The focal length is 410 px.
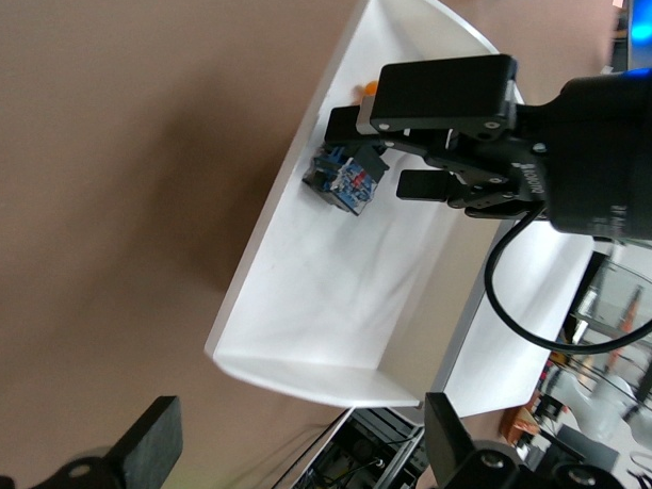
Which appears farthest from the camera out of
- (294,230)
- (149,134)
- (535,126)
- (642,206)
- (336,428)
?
(336,428)

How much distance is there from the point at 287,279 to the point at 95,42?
9.99 inches

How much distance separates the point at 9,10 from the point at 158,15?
10.9cm

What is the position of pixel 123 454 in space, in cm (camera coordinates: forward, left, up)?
(11.4, 5.6, -5.8)

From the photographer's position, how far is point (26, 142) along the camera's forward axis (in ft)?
1.08

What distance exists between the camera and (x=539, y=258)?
467 mm

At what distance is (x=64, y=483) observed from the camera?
99mm

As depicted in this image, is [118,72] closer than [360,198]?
No

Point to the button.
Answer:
(343, 179)

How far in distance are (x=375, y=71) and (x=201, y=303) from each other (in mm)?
334

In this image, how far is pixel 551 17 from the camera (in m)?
0.92

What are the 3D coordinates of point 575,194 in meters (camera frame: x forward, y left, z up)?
(0.211, -0.130, 0.026)

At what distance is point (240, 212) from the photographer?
49.6 cm

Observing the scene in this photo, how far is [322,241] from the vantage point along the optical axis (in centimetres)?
32.4

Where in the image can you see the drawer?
(307, 339)

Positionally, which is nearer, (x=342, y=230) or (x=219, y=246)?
(x=342, y=230)

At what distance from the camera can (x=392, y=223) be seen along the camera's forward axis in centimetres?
37.6

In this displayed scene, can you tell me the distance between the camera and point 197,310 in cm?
49.7

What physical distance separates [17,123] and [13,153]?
2.4 cm
